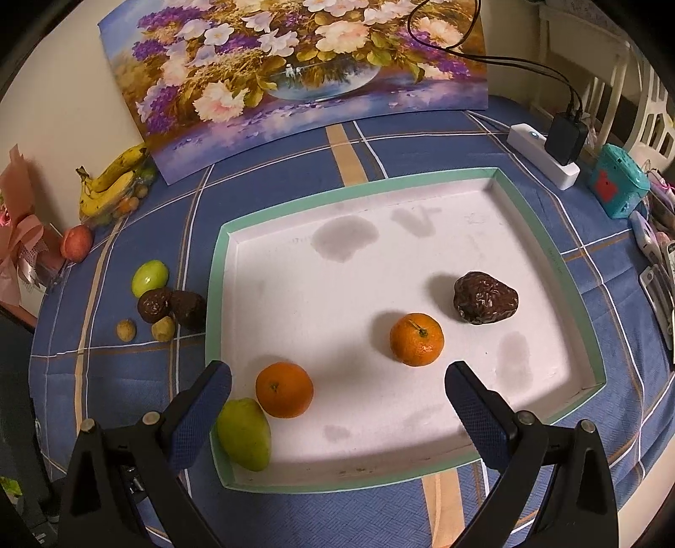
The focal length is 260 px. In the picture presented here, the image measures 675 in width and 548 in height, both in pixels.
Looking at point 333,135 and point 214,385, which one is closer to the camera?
point 214,385

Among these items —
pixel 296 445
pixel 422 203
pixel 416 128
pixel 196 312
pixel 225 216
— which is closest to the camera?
pixel 296 445

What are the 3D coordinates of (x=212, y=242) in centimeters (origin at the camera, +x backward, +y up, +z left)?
(-26.4, 5.3, 14.0)

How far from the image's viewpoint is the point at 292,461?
15.4 centimetres

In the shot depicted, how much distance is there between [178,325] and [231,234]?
0.355 feet

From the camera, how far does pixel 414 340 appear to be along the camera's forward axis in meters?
0.152

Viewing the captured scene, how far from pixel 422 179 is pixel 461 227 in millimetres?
58

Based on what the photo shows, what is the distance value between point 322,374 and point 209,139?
38.3 centimetres

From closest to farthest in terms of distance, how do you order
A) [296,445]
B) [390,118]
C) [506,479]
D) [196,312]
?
[506,479] → [296,445] → [196,312] → [390,118]

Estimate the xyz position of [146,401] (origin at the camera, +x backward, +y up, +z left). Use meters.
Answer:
(-0.191, -0.113, 0.193)

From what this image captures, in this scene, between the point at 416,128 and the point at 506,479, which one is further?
the point at 416,128

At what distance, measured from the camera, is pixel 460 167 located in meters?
0.253

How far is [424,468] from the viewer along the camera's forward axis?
0.428ft

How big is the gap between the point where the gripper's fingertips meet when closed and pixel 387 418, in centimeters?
6.8

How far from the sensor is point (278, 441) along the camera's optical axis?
0.530ft

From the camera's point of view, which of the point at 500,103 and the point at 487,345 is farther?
the point at 500,103

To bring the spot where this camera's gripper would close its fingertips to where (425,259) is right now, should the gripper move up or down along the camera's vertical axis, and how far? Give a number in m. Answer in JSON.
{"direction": "up", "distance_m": 0.061}

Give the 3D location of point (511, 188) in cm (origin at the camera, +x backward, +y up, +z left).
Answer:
(-19.9, 10.0, -17.3)

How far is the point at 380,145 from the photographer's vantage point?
0.289m

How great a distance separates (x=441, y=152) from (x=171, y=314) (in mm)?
363

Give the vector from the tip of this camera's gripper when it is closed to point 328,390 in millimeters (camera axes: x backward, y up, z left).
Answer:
(-45, -35, 7)

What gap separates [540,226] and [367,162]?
0.197m

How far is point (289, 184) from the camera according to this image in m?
0.280

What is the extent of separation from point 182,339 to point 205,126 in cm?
31.9

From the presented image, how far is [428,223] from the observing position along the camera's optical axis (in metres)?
0.224

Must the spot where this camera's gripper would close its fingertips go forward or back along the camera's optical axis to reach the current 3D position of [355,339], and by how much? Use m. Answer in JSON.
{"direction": "forward", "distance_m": 0.059}

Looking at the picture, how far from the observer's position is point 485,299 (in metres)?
0.152
